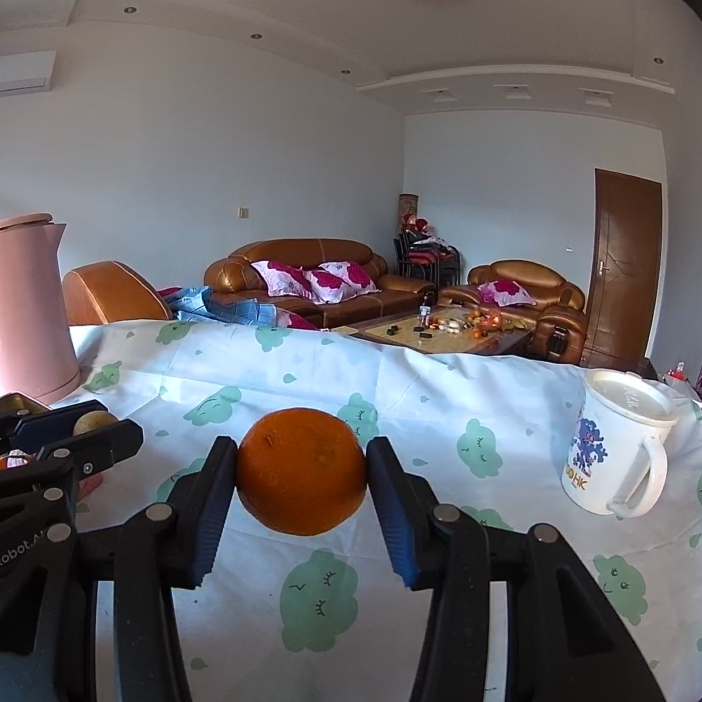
In a left-right flipped copy of this picture, which side would the large orange at <300, 467> be on relative to the lid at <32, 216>, left or right? left
Suppose a depth sensor read the lid as exactly as far away as the large orange at <300, 467>, and the reading for the large orange at <300, 467> was accurate. Was the reading for the lid too low or too high? too low
If the lid were shoved to the right across the picture, would it head toward the edge or the middle? the middle
If the photo is revealed on screen with an upward wipe, which of the lid or the large orange at <300, 467> shows up first? the large orange
